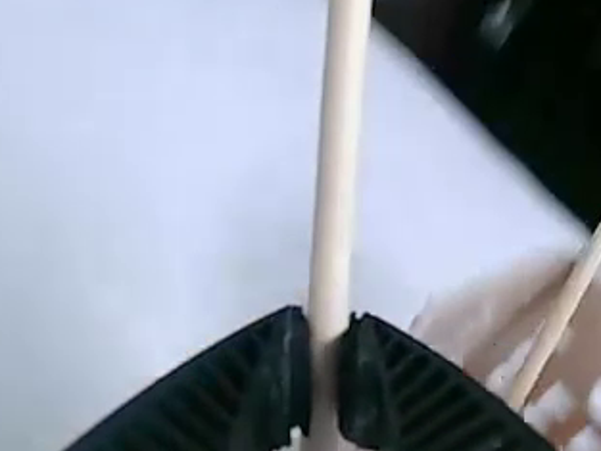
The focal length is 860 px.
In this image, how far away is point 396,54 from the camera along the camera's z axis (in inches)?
20.56

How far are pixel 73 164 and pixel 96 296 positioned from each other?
2.78 inches

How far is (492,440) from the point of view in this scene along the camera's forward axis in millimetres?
102

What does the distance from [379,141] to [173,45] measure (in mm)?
123

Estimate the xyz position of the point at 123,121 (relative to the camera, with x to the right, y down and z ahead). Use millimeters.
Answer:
(-87, -51, 434)

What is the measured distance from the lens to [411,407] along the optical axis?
110 mm

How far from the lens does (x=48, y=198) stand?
397 millimetres

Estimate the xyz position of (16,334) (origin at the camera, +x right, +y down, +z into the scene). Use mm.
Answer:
(-113, 44, 358)

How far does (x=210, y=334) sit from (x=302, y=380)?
0.253 metres

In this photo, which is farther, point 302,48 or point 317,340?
point 302,48

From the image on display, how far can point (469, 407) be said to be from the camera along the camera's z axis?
0.357 ft

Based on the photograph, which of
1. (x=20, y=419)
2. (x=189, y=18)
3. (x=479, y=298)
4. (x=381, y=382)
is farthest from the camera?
(x=189, y=18)

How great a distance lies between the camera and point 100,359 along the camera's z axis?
0.362 m

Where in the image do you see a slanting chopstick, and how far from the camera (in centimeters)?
[569,286], 24.6 centimeters

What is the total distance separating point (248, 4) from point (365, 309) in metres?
0.205

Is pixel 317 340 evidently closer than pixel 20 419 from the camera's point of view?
Yes

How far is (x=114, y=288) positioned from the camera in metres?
0.381

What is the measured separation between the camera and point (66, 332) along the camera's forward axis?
14.36 inches
